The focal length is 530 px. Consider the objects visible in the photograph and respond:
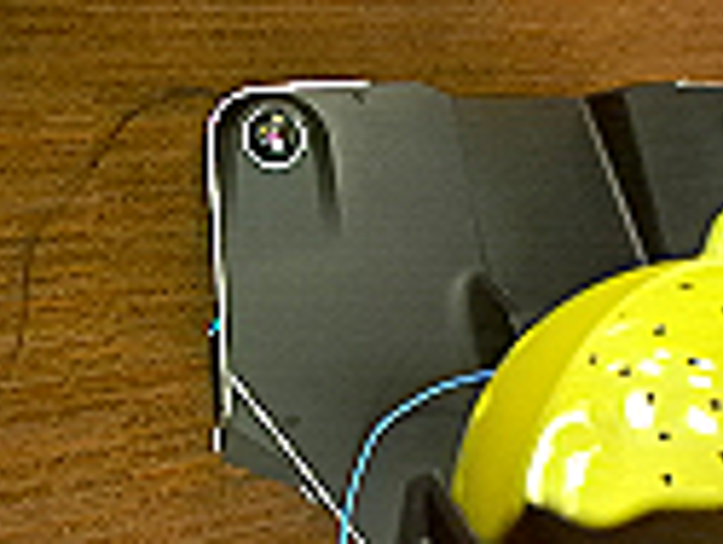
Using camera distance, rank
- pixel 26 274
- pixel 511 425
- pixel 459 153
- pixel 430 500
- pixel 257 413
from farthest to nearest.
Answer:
1. pixel 26 274
2. pixel 459 153
3. pixel 257 413
4. pixel 511 425
5. pixel 430 500

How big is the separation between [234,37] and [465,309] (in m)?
0.534

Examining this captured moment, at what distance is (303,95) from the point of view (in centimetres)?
46.9

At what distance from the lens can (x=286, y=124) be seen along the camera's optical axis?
45.3cm

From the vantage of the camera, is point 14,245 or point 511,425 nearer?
point 511,425

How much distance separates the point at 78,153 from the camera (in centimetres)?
67.2

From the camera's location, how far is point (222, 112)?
45.1 cm

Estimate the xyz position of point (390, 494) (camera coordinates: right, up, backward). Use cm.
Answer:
(2.2, -16.8, -39.5)

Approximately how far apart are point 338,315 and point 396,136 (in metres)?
0.175

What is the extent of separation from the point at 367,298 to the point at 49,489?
0.533 m

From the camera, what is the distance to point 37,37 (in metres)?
0.692

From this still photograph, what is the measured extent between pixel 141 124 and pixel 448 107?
0.419 metres

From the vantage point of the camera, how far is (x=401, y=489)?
1.303ft

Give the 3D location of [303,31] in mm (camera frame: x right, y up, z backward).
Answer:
(-83, 347, -758)

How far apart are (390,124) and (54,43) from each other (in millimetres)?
510

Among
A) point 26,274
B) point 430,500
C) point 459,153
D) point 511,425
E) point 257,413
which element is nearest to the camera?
point 430,500

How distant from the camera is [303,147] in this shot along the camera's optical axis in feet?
1.485

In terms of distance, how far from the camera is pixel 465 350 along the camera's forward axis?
1.425 ft

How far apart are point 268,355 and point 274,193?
13.6 centimetres

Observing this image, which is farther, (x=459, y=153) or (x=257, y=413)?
(x=459, y=153)

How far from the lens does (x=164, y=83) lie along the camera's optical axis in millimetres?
710

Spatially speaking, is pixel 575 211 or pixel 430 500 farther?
pixel 575 211

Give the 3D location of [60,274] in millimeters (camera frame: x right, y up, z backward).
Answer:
(-372, -4, -650)
